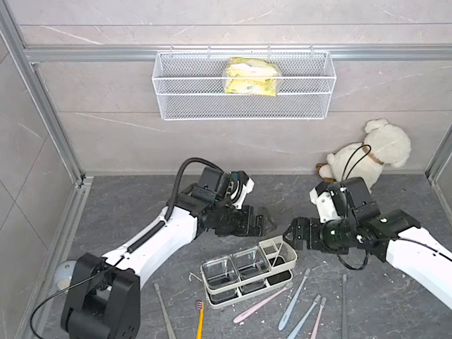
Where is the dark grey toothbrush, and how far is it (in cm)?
(345, 323), 90.6 cm
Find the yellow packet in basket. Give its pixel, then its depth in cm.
(248, 76), 89.1 cm
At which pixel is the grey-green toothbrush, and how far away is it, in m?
(170, 330), 0.894 m
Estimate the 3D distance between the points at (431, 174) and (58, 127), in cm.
119.9
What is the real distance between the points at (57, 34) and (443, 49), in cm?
96.3
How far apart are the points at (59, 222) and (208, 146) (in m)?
0.529
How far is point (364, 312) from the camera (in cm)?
93.3
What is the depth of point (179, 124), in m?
1.123
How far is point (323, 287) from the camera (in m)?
0.972
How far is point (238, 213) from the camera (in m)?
0.806
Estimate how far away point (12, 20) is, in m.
0.870
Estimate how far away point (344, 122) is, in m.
1.108
